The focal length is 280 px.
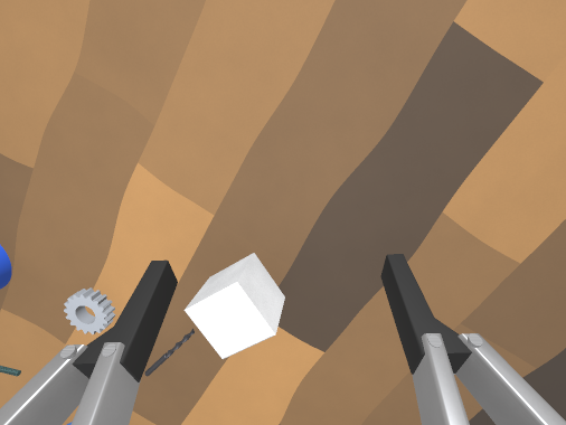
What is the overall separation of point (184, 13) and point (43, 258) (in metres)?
0.181

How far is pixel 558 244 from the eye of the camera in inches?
5.55

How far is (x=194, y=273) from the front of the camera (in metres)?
0.183

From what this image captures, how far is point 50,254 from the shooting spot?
0.196 m

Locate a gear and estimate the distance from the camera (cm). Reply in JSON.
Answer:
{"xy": [84, 315], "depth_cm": 20.3}

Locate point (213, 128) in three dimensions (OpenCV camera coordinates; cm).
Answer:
(-3.7, -4.6, 15.2)

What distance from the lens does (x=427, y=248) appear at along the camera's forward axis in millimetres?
153

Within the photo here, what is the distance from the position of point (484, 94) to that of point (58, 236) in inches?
10.22

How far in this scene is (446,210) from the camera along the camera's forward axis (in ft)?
0.476

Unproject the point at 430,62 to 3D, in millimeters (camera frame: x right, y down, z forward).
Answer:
(70, -72, 125)

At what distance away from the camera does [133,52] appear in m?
0.147

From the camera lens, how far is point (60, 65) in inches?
6.11

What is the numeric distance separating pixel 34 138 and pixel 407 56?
0.213 metres

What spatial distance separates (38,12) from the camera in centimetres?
14.8

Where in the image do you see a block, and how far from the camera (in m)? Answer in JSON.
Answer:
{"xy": [237, 307], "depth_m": 0.143}

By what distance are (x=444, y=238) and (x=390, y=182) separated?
44mm
